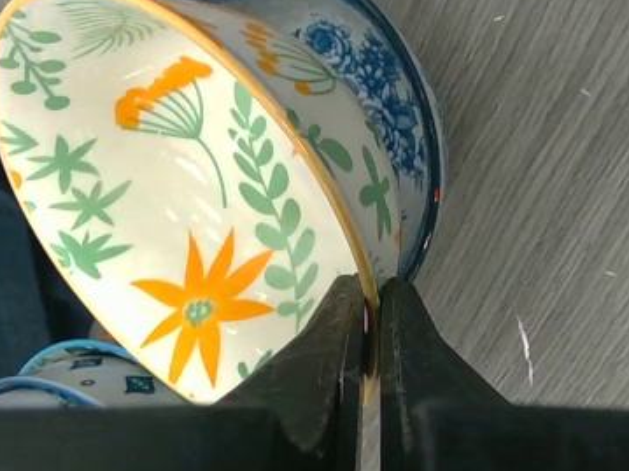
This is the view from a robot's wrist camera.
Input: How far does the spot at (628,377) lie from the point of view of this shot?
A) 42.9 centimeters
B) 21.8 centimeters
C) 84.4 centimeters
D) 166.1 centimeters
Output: B
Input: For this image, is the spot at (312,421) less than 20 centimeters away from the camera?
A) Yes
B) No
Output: A
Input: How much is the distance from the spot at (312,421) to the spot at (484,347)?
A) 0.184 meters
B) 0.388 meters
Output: A
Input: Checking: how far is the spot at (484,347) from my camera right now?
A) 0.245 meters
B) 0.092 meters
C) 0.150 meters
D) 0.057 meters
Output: A
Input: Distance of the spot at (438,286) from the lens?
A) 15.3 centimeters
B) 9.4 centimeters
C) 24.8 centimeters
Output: C
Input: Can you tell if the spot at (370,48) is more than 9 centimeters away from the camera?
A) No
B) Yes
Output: B
